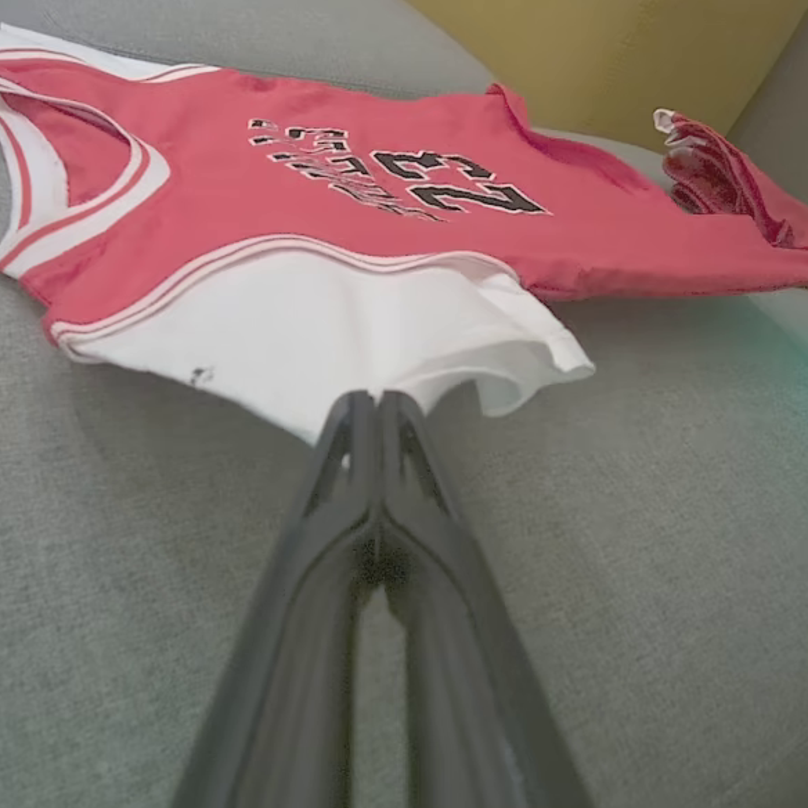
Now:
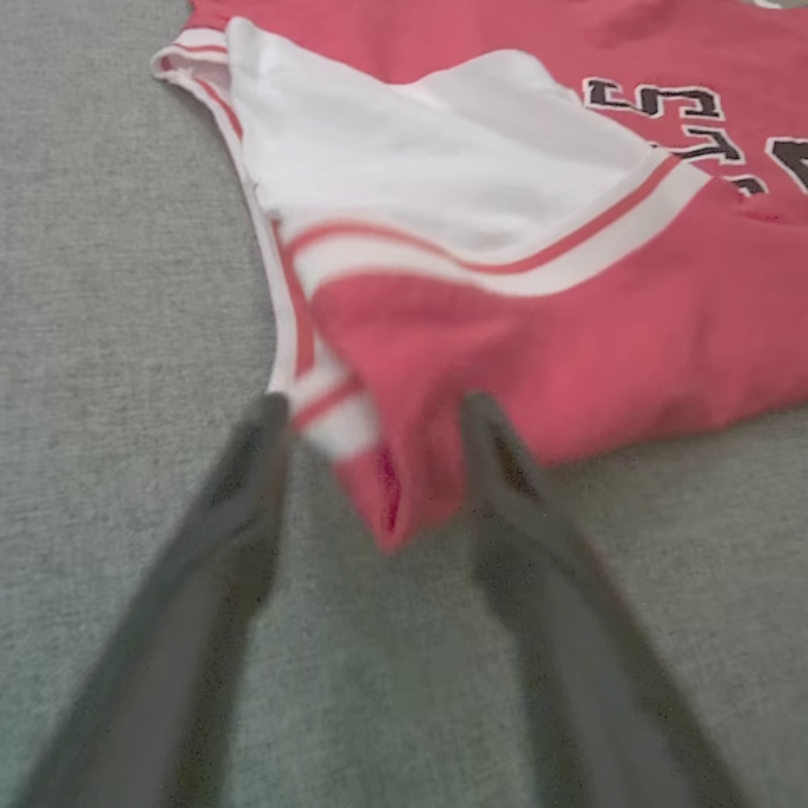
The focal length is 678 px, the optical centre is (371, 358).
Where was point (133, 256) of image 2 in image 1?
[19, 447]
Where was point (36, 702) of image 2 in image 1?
out of view
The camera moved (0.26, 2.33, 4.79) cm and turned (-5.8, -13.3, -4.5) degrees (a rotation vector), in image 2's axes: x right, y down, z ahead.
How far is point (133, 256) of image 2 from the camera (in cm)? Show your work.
In image 1: (19, 447)
Lens distortion: small
Corrected for the turn = (19, 447) rotated by (5.8, 13.3, 4.5) degrees = (199, 354)
Parallax in y = 354 - 256 = 98 px
Pixels from centre = 354 - 358 = -4 px
Depth = (focal length * move down - pixels from centre * move ahead) / parallax = (678 * 2.33 - (-4) * 4.79) / 98 = (1579.74 - (-19.16)) / 98 = 1598.9 / 98 = 16.3 cm
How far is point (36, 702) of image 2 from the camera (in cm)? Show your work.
In image 1: out of view, so can't triangulate
Estimated depth: about 10.6 cm
